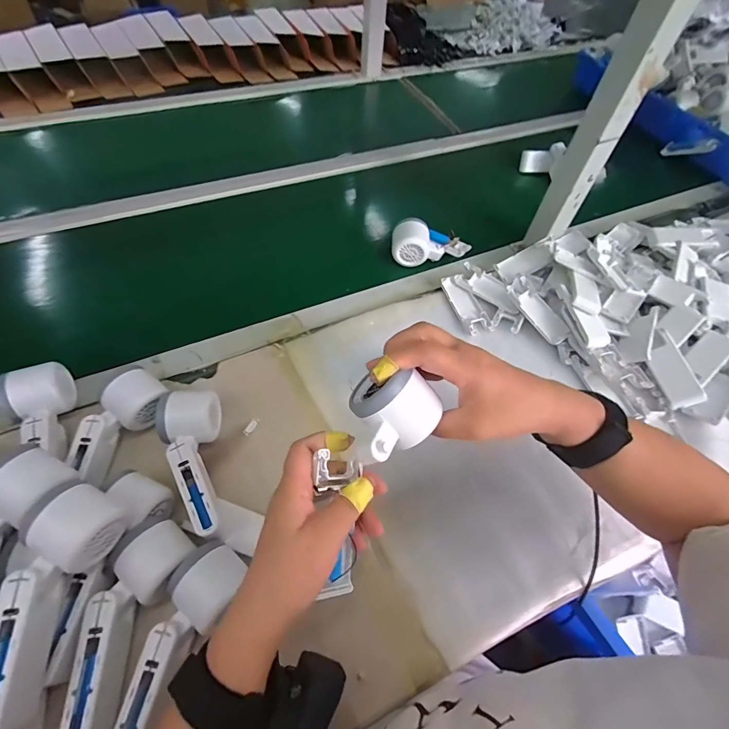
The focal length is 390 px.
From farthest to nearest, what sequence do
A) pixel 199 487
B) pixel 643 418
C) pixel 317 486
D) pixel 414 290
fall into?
pixel 414 290 > pixel 643 418 > pixel 199 487 > pixel 317 486

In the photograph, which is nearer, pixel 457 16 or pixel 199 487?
pixel 199 487

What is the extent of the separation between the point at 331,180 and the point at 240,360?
55.7 centimetres

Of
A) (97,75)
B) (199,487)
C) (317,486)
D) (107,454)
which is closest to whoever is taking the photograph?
(317,486)

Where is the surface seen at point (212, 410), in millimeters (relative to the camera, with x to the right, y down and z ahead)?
(-168, 51, 431)

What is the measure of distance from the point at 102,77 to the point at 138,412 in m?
0.80

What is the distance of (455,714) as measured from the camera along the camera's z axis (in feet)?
0.84

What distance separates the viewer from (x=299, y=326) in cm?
54.0

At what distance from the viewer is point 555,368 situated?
0.54 metres

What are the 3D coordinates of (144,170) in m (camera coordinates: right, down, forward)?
(-0.776, -0.684, 1.386)

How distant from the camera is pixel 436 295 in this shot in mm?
584

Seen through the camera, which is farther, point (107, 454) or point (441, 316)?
point (441, 316)

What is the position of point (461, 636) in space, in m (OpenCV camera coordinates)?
(0.091, 0.255, 0.368)

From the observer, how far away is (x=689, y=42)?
2.613 feet

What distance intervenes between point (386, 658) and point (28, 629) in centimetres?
28.4

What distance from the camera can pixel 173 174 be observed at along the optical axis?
1.42m

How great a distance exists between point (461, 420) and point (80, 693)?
35.7 cm

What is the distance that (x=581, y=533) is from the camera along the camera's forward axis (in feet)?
1.37

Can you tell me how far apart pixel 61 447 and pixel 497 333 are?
541 millimetres

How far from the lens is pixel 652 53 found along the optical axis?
0.42 m

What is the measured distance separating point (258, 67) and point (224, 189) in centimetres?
29.5

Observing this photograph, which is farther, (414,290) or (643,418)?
(414,290)

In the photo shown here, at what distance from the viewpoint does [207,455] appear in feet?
1.41
